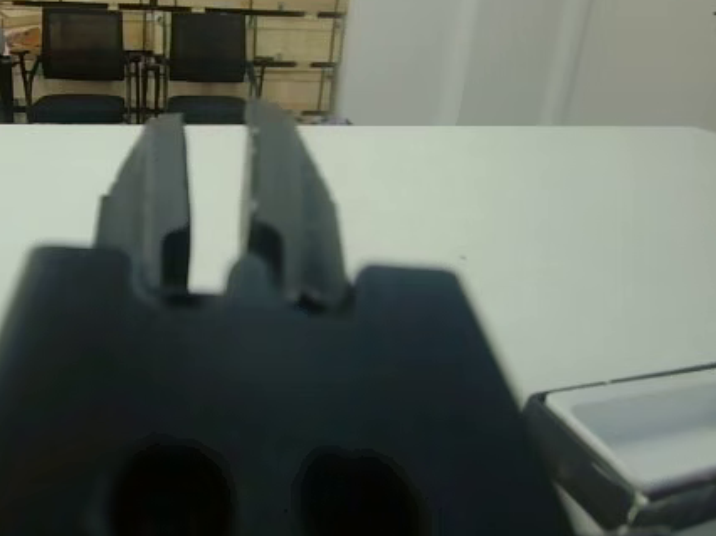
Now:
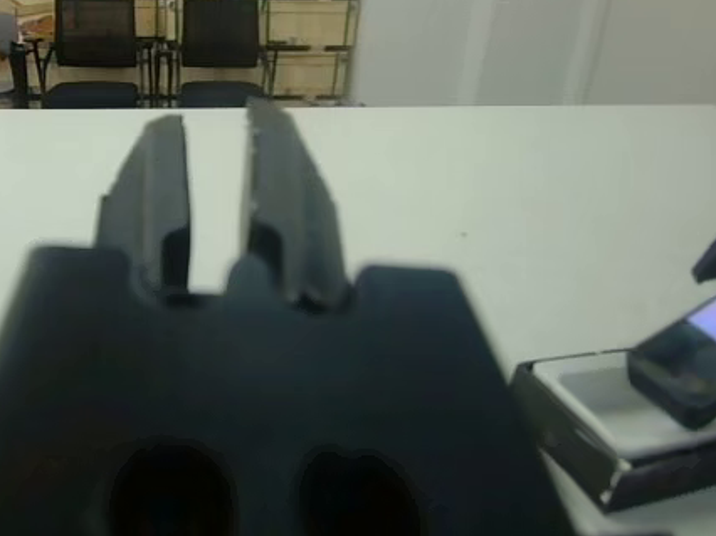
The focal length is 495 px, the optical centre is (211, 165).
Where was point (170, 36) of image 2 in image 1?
[158, 50]
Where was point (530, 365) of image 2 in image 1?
[542, 396]
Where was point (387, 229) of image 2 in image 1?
[386, 251]
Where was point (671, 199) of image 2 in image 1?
[660, 221]
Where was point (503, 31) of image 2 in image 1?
[484, 50]
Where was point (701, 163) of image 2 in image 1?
[686, 185]
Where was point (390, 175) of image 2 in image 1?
[385, 195]
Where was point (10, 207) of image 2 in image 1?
[2, 226]
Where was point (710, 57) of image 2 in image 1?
[684, 79]
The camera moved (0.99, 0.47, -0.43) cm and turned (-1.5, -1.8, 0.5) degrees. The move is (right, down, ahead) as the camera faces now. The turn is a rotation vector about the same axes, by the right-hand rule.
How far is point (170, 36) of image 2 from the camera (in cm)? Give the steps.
In image 1: (158, 50)
Lens distortion: small
Without the rotation = (158, 50) rotated by (1.5, 1.8, -0.5) degrees = (172, 37)
Parallax in x = 172 − 170 = 2 px, too small to triangulate
Depth ≈ 270.3 cm
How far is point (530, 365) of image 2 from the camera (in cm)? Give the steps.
In image 1: (542, 396)
Lens distortion: small
Without the rotation = (542, 396) rotated by (1.5, 1.8, -0.5) degrees = (563, 382)
Parallax in x = 563 − 530 = 33 px
Pixels from centre = 563 − 211 = 352 px
Depth = (focal length × move right − pixels from centre × move ahead) / parallax = (495 × 0.99 − 352 × (-0.43)) / 33 = (490.05 − (-151.36)) / 33 = 641.41 / 33 = 19.4 cm
